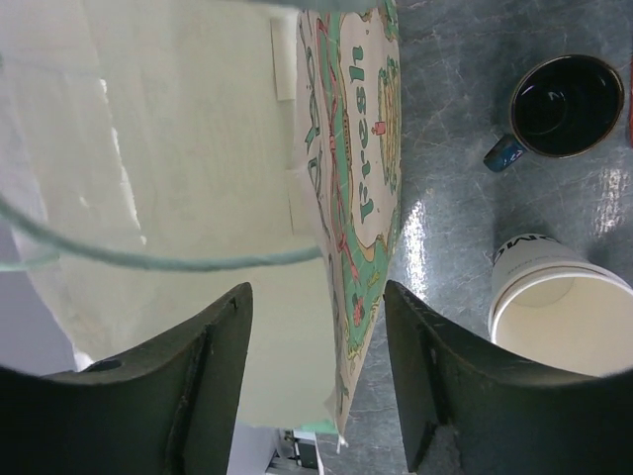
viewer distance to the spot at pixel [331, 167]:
0.147 m
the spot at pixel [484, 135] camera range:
0.331 m
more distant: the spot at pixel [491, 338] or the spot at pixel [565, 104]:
the spot at pixel [565, 104]
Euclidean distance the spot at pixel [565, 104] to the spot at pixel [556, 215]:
0.092 m
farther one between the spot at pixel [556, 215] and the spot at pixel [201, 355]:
the spot at pixel [556, 215]
